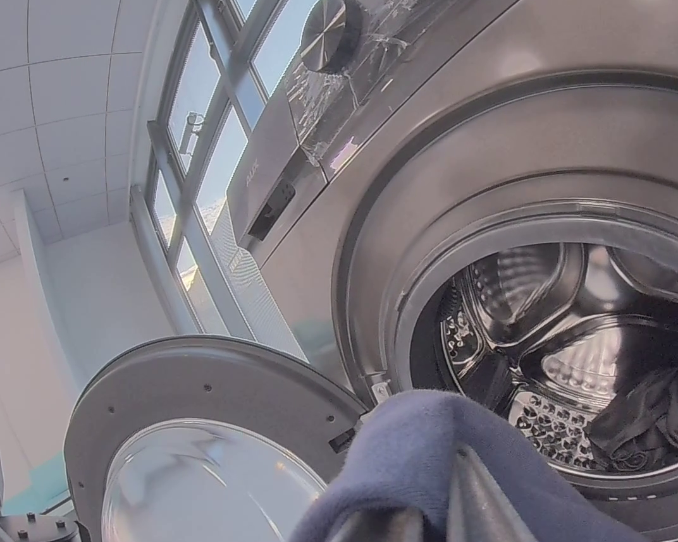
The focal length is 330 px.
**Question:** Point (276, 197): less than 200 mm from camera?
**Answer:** no

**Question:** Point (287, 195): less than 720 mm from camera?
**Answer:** yes

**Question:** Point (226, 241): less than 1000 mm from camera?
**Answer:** no

